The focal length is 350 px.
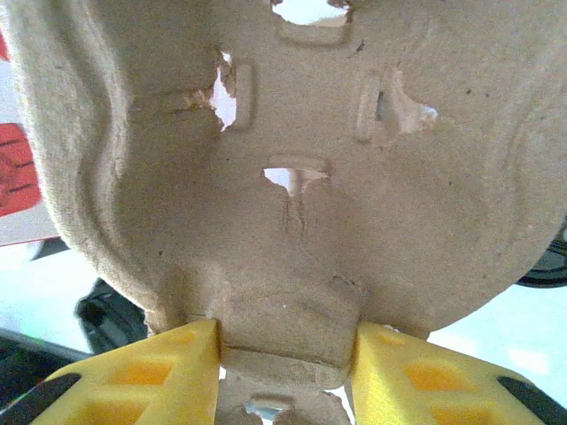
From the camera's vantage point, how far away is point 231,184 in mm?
101

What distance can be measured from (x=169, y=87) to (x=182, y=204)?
29mm

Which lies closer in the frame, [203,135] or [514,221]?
[514,221]

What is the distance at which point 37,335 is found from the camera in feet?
1.591

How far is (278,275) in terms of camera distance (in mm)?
82

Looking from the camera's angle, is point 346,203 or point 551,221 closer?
point 551,221

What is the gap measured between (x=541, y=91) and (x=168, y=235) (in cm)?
8.3

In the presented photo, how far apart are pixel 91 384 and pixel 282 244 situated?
0.050 m

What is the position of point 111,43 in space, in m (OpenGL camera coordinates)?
(-0.031, 0.030, -0.062)

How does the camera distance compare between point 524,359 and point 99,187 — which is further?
point 524,359

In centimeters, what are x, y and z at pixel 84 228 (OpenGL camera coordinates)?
(-4.0, -0.3, -7.1)

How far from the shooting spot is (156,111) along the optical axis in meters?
0.076

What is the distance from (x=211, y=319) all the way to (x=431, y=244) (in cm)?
5.8

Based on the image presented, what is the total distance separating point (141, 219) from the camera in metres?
0.081

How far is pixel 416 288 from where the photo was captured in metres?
0.085

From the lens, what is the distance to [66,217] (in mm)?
69

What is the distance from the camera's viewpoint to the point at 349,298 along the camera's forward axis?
0.271ft
